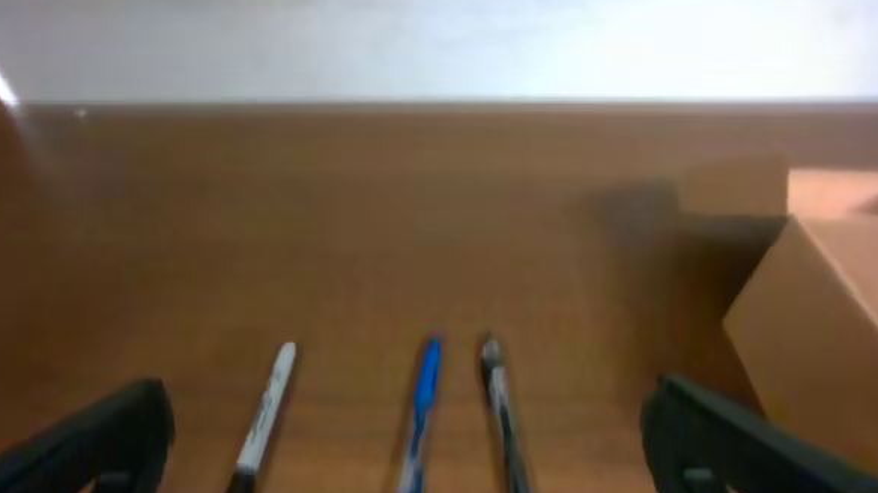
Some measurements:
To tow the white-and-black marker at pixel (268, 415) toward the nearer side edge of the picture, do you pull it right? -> No
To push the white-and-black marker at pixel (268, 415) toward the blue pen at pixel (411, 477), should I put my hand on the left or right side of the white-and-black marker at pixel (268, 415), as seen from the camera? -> Left
